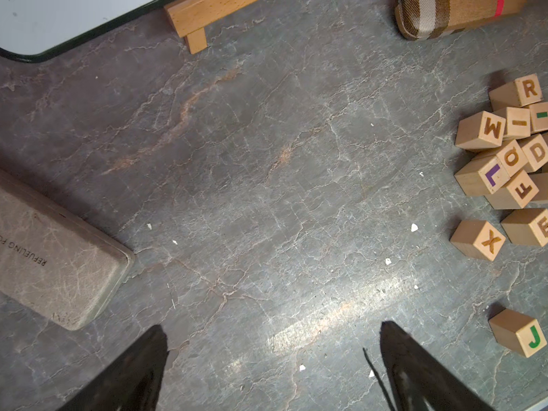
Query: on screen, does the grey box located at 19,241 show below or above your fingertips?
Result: above
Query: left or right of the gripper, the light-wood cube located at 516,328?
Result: right
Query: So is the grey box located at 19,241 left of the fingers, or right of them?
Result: left
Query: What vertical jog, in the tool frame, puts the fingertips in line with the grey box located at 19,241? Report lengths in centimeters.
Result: down: 2.4
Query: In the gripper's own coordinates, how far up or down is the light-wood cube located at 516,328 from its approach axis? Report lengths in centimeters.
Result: down: 14.1
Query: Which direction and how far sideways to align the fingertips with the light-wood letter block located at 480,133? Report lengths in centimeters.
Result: right: 22.7
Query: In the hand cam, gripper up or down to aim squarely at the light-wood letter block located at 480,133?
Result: up
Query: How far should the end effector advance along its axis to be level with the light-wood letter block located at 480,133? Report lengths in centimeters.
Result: 19.6
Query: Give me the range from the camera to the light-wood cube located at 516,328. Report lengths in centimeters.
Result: 25.3
